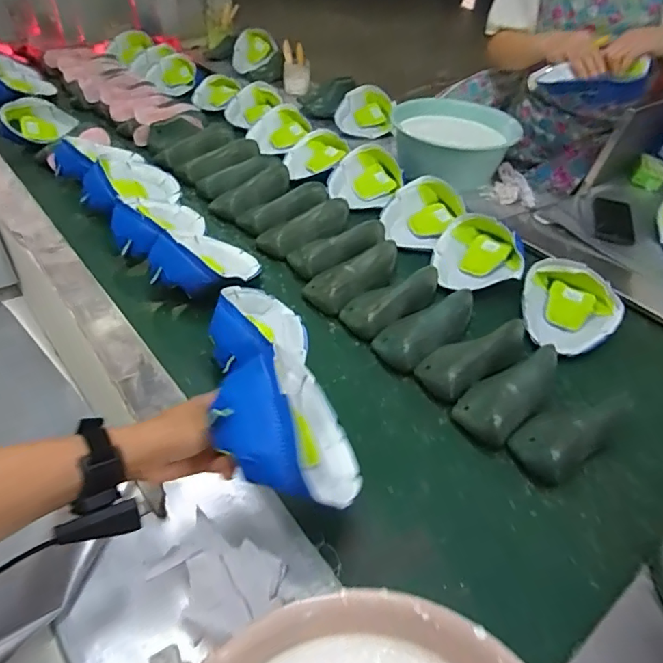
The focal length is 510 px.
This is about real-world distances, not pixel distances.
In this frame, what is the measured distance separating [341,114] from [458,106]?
334 millimetres

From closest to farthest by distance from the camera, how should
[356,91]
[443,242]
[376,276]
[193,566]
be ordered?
[193,566], [376,276], [443,242], [356,91]

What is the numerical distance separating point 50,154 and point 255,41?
0.934 metres

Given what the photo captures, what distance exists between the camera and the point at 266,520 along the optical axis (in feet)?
1.912

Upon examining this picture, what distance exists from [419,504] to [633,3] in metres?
1.127

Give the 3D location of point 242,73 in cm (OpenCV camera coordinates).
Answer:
(-32.1, -92.8, 184.8)

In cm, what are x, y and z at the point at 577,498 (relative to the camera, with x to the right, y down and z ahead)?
(32.0, 21.8, 67.7)

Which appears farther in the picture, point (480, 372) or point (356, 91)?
point (356, 91)

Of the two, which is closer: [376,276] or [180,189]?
[376,276]

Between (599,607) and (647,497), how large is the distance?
0.627 feet

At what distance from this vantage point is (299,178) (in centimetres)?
128.4

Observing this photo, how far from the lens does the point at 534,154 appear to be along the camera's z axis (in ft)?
4.432

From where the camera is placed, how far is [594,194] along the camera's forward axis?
4.155 ft

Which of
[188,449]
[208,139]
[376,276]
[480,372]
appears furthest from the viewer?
[208,139]

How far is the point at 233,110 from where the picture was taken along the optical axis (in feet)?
4.964

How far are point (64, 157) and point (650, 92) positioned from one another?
140.1 cm

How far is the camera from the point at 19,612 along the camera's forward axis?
0.496 meters

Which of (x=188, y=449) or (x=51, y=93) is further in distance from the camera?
(x=51, y=93)

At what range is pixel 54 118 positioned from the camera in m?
1.315

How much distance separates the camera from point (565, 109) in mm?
1287

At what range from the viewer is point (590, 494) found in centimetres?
68.2

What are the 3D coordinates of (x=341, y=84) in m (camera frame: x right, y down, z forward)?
(0.028, -0.736, 1.540)

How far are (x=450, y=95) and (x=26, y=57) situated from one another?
4.724 ft
